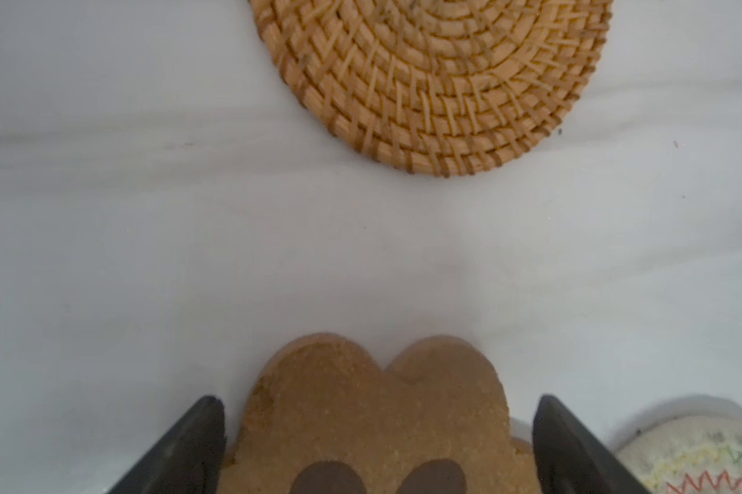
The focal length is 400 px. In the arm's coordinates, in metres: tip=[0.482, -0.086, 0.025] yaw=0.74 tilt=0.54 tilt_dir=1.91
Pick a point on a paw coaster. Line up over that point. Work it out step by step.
Paw coaster: at (373, 458)
Spot straight below the gripper: (367, 406)
Error right in the picture ≈ 0.001 m
Error up in the picture ≈ -0.013 m
Picture right, in the arm's axes = (cos(yaw), sin(yaw)) = (cos(0.74), sin(0.74)) = (0.738, 0.674)
Picture up, in the arm's axes = (-sin(yaw), cos(yaw)) = (-0.674, 0.738)
Move = error right · picture right + error up · picture up = 0.001 · (0.738, 0.674) + (-0.013) · (-0.674, 0.738) = (0.010, -0.009) m
Goal = tip + move = (0.482, -0.086) + (0.010, -0.009) = (0.492, -0.095) m
Length of the move = √(0.010² + (-0.009)²) = 0.013 m
Lined up to begin with (within 0.02 m)? 0.013 < 0.02, so yes
